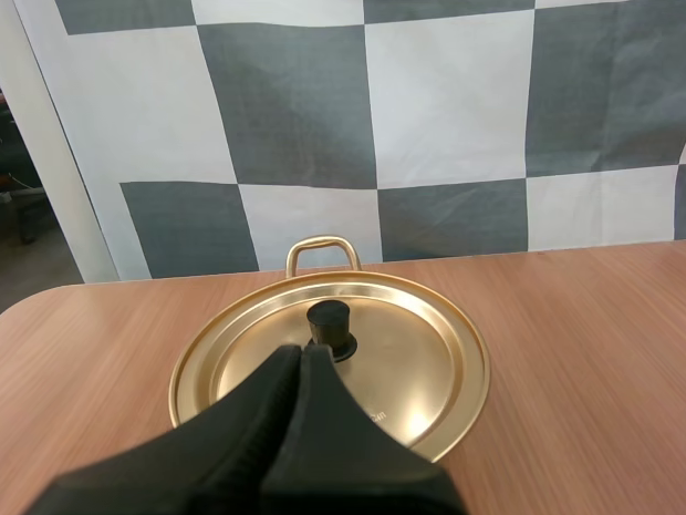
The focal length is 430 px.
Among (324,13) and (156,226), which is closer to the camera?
(324,13)

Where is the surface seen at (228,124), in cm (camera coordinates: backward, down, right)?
(-44.5, -13.7, -11.8)

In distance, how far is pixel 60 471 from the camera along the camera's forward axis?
0.902 feet

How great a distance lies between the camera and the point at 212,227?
51.9 cm

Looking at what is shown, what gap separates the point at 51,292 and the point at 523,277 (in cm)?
49.7

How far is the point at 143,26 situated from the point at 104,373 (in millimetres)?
323

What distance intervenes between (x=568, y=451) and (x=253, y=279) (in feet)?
1.057

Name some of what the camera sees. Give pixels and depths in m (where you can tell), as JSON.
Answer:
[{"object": "black knob", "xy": [330, 329], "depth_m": 0.228}, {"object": "loop handle", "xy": [322, 251]}]

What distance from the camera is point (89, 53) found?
17.35 inches

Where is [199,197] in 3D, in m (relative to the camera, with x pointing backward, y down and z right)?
(-0.502, -0.070, -0.166)

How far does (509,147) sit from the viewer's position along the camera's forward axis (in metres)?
0.434

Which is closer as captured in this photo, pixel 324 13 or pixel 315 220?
pixel 324 13

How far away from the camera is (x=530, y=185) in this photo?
445 mm

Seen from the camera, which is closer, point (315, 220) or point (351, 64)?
point (351, 64)

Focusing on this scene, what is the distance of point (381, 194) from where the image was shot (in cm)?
44.9

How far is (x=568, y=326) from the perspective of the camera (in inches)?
13.69

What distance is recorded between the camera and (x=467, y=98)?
1.375 feet

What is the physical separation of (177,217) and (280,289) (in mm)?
281
